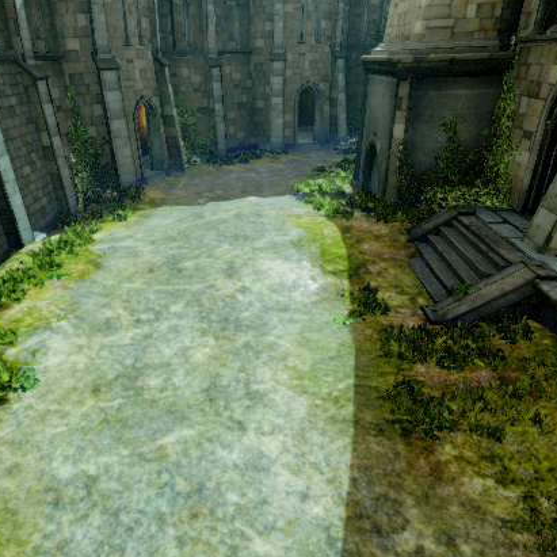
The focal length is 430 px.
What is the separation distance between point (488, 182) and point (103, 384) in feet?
41.9

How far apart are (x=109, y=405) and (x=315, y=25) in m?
26.0

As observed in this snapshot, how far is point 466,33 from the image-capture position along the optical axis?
13.1 meters

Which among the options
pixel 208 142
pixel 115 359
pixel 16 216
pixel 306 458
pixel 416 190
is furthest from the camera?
pixel 208 142

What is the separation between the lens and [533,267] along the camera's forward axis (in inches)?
384

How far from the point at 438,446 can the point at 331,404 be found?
165 cm

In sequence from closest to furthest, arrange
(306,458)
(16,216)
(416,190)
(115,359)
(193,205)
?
1. (306,458)
2. (115,359)
3. (16,216)
4. (416,190)
5. (193,205)

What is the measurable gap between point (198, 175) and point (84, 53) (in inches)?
299

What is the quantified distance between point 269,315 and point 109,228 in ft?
25.7

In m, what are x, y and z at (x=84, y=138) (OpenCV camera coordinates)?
(-8.40, -6.05, 17.51)

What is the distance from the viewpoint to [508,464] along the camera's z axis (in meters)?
6.81

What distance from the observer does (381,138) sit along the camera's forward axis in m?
15.6

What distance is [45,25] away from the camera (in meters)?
15.3

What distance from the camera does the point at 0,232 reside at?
12070mm

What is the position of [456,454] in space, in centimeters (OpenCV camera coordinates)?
(252, 255, 689)

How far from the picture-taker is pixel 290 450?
6734 millimetres

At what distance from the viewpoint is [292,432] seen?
701 cm

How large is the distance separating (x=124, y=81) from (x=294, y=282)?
13.8 meters

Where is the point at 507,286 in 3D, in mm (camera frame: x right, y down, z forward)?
(4590, 131, 9632)

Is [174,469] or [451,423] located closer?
[174,469]

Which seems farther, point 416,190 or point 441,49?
point 416,190

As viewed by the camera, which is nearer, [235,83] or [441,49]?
[441,49]

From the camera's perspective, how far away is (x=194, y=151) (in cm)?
2456
